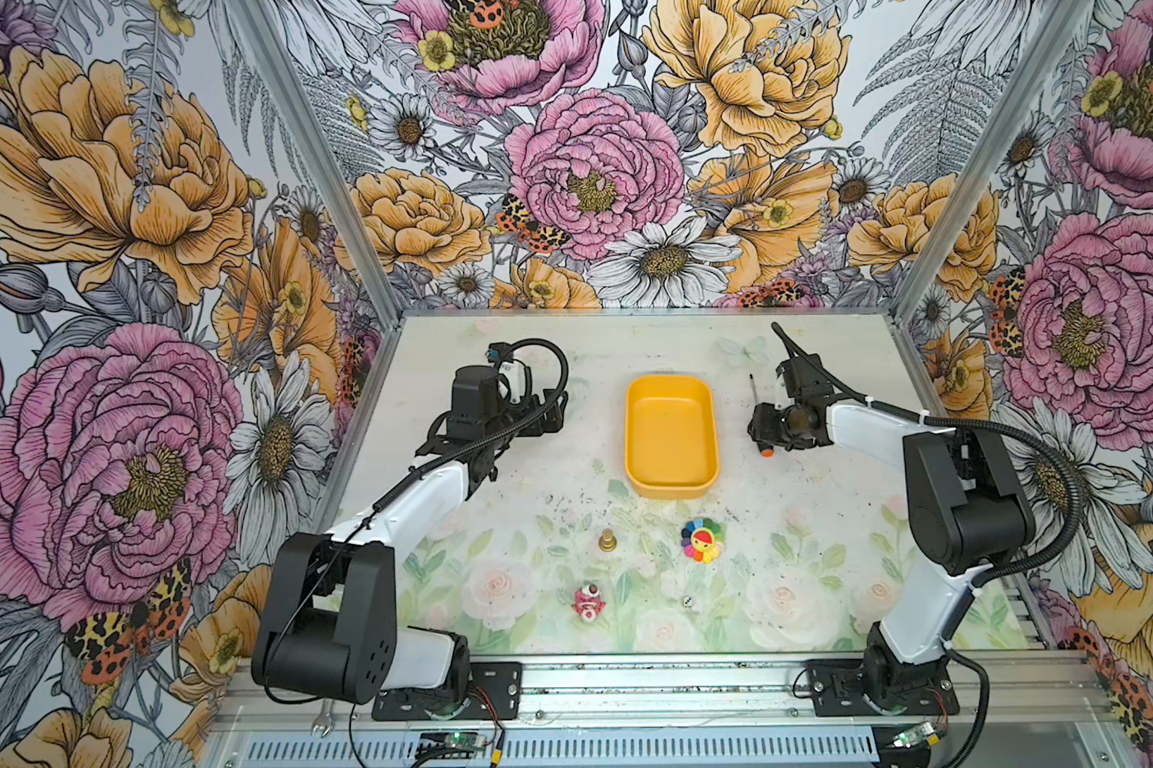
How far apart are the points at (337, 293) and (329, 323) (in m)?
0.067
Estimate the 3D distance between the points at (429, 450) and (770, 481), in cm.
60.2
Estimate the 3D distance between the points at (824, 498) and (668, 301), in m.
0.557
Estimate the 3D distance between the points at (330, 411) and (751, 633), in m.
0.849
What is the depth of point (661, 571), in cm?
86.4
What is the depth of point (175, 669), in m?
0.669
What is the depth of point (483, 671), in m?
0.765
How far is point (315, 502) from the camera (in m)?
0.983
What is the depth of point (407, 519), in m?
0.516
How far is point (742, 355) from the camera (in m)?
1.168
